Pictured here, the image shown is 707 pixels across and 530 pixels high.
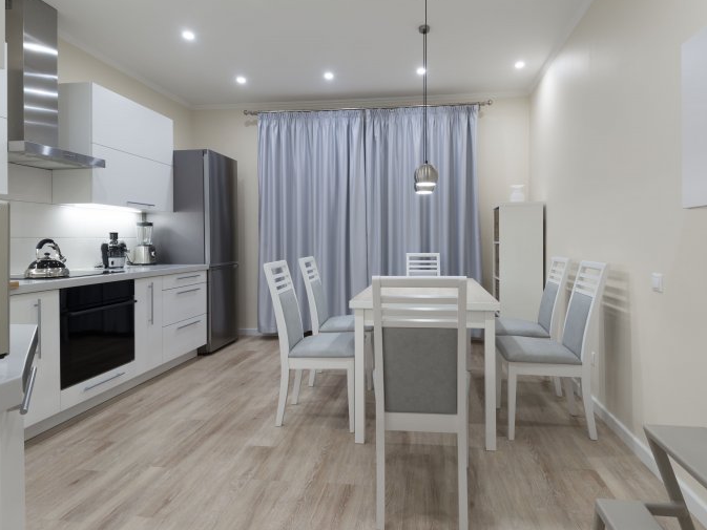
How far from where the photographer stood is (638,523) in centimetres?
136

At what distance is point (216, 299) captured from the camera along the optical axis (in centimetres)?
496

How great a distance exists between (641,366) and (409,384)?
1479 millimetres

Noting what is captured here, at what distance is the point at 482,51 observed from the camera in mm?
4120

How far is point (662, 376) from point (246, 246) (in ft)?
15.0

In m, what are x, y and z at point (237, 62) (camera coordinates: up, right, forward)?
(1.98, -1.13, 4.36)

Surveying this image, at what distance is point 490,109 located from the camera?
17.3 ft

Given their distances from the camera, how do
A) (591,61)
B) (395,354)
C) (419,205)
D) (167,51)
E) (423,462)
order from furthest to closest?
1. (419,205)
2. (167,51)
3. (591,61)
4. (423,462)
5. (395,354)

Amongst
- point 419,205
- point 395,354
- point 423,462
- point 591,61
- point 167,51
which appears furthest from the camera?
point 419,205

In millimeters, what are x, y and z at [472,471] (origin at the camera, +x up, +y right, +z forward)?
(-1087, 624, 2375)

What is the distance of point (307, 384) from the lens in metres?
3.86

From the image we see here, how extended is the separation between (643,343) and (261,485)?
2185mm

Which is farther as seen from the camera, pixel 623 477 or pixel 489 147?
pixel 489 147

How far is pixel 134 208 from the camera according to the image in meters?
4.13

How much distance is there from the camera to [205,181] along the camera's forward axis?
4.75m

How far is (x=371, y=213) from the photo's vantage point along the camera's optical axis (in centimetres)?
536

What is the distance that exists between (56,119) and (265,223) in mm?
2507

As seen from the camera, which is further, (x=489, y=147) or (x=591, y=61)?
(x=489, y=147)

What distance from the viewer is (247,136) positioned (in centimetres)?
568

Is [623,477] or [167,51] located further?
[167,51]

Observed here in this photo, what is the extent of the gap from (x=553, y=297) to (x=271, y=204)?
11.2 feet

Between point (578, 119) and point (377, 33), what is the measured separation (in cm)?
177

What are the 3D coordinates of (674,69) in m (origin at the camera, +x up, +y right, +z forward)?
(0.93, 1.53, 2.12)
